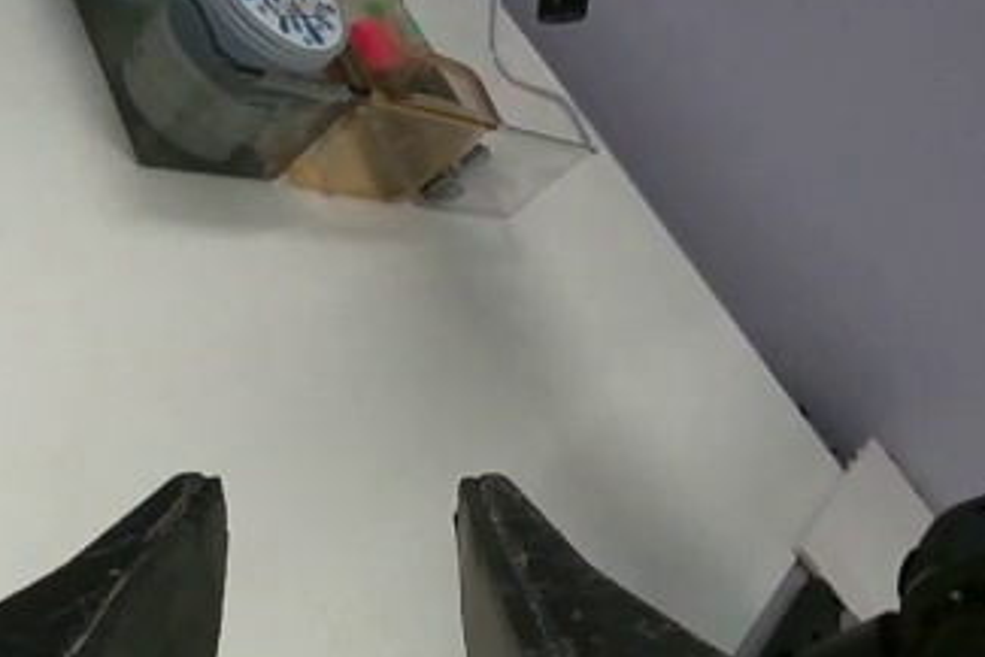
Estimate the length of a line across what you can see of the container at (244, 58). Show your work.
Physical span ≈ 7.2 cm
Edges: (174, 0), (318, 121)
Span in the image = √((318 − 174)² + (121 − 0)²) = 188 px
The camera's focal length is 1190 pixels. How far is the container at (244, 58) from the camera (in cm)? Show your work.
Distance = focal length × physical span ÷ span in the image = 1190 × 7.2 ÷ 188 = 45.6 cm
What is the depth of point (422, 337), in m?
0.522
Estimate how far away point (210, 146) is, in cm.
47.1
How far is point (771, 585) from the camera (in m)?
0.606
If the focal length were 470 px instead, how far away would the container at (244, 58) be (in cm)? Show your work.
Distance = focal length × physical span ÷ span in the image = 470 × 7.2 ÷ 188 = 18.0 cm
